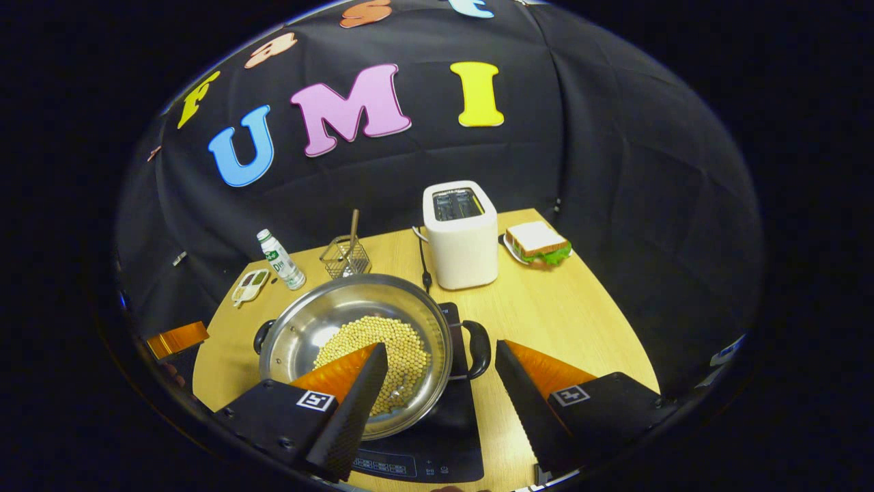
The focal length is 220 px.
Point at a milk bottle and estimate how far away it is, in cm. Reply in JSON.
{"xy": [281, 260], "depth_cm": 48.1}
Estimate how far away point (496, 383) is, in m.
0.260
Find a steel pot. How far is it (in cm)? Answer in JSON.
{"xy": [300, 335], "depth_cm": 29.3}
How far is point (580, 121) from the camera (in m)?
0.553
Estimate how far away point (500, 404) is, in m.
0.229
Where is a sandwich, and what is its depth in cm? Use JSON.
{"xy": [537, 242], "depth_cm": 43.4}
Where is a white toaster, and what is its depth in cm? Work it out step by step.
Position in the image: (461, 236)
Endpoints: (427, 240), (497, 228)
Size in the image = sqrt((497 - 427)^2 + (240 - 228)^2) = 71 px
Physical size: about 12.1 cm
Depth = focal length * physical size / size in the image = 220 * 12.1 / 71 = 37.5 cm
